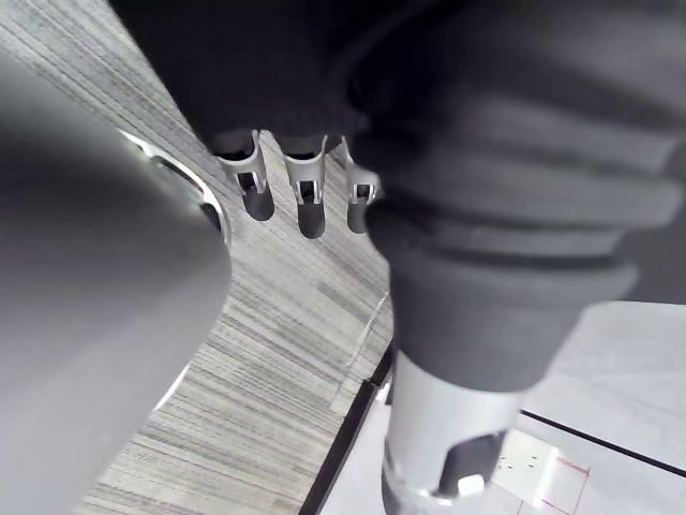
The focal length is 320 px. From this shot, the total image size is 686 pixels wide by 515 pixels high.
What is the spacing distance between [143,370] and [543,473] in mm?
596

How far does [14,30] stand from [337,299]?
25.47 inches

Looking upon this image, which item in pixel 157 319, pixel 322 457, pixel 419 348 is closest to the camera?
pixel 419 348

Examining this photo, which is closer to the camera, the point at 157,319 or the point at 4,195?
the point at 4,195

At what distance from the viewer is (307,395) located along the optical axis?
2.253ft

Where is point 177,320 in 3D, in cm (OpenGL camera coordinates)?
(-5.9, -1.7, -10.9)

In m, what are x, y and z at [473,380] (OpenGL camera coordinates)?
(0.025, -0.023, -0.068)

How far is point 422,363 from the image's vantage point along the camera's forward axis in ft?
0.227

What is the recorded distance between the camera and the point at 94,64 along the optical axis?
1.556 feet

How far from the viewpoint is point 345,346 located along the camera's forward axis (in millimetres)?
722

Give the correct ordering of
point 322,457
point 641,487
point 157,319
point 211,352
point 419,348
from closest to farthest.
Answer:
point 419,348 < point 157,319 < point 641,487 < point 211,352 < point 322,457

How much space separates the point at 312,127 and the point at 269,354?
61.5 centimetres

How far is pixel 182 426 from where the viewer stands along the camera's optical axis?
0.574 metres

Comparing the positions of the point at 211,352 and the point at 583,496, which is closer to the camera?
the point at 583,496

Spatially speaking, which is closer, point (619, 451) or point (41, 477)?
point (41, 477)

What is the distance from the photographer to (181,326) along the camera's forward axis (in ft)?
0.369

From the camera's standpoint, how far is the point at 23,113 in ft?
0.307

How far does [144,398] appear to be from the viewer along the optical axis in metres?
0.102

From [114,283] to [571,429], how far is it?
2.037ft

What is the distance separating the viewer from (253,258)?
61.1cm

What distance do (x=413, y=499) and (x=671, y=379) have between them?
1.874 ft

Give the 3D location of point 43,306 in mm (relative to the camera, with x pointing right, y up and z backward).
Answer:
(-67, -8, -70)

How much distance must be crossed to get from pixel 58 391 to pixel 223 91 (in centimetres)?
7.9
